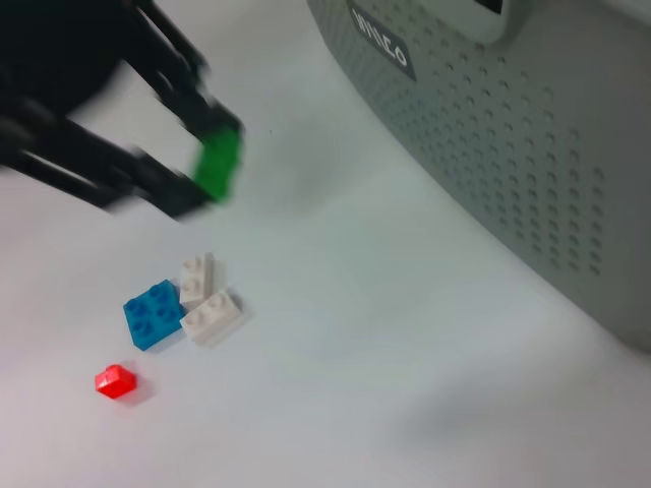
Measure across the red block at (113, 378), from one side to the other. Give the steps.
True size ~ 1.8 cm
Edge pixels: (107, 367), (122, 395)
Size in the image = sqrt((122 - 107)**2 + (395 - 367)**2) = 32 px
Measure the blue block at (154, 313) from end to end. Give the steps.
True size ~ 3.2 cm
Edge pixels: (129, 329), (178, 300)
Size in the image = sqrt((178 - 129)**2 + (329 - 300)**2) = 57 px
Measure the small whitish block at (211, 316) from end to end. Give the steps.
True size ~ 3.1 cm
Edge pixels: (187, 335), (232, 301)
Size in the image = sqrt((232 - 187)**2 + (335 - 301)**2) = 56 px
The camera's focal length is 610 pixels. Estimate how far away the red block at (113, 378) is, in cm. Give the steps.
Distance from the camera = focal length * true size / size in the image = 610 * 1.8 / 32 = 34.3 cm
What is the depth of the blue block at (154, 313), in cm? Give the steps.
Distance from the camera = focal length * true size / size in the image = 610 * 3.2 / 57 = 34.2 cm
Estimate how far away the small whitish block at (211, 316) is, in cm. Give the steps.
Distance from the camera = focal length * true size / size in the image = 610 * 3.1 / 56 = 33.8 cm
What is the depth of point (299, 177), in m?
0.389
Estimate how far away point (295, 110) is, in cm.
42.1
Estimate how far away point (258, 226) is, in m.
0.380
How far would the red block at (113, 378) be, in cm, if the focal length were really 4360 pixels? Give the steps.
Distance from the camera = focal length * true size / size in the image = 4360 * 1.8 / 32 = 245.2 cm
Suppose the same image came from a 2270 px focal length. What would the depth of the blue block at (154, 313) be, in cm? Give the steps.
Distance from the camera = focal length * true size / size in the image = 2270 * 3.2 / 57 = 127.4 cm
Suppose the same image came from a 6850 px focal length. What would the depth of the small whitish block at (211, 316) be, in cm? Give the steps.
Distance from the camera = focal length * true size / size in the image = 6850 * 3.1 / 56 = 379.2 cm
